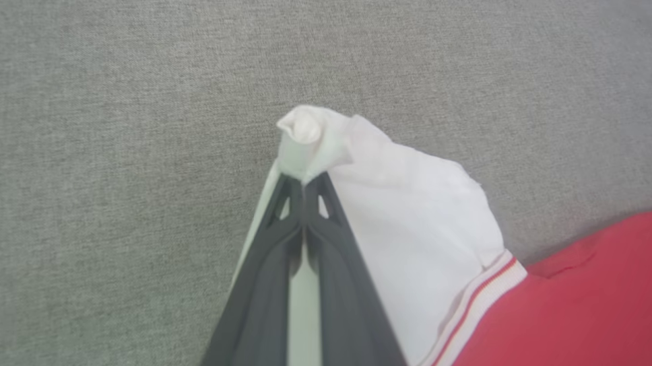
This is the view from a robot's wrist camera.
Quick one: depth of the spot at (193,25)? ~17.7 centimeters
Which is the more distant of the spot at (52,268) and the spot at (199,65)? the spot at (199,65)
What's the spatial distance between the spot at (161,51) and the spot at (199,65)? ~2.2 centimeters
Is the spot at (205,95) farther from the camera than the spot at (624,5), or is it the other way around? the spot at (624,5)
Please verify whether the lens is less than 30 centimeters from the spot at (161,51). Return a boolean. true
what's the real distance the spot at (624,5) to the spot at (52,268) ~46.3 centimeters
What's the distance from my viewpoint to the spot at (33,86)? ~15.0 centimeters
